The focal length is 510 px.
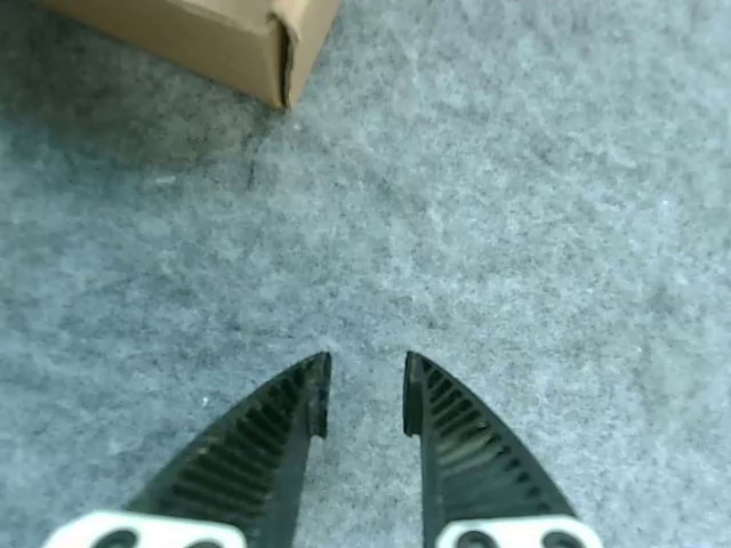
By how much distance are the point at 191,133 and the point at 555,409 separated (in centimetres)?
12.1

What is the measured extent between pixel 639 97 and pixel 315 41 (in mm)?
97

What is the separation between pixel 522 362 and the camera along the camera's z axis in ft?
0.461

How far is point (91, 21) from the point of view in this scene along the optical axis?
0.415 ft

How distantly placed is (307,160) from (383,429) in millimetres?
74

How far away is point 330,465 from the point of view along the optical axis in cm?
13.1

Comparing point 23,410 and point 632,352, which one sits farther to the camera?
point 632,352

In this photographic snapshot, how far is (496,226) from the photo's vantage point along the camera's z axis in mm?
143

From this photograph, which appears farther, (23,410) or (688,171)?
(688,171)

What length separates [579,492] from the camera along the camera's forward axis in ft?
0.457

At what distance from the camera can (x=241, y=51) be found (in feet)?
0.354

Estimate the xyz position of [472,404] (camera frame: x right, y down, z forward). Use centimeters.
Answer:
(2.0, 2.7, 10.8)

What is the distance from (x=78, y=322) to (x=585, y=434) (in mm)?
134

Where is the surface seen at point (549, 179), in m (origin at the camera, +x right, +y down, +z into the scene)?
(0.049, -0.027, 0.147)

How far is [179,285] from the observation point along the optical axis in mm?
129

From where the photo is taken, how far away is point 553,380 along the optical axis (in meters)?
0.141

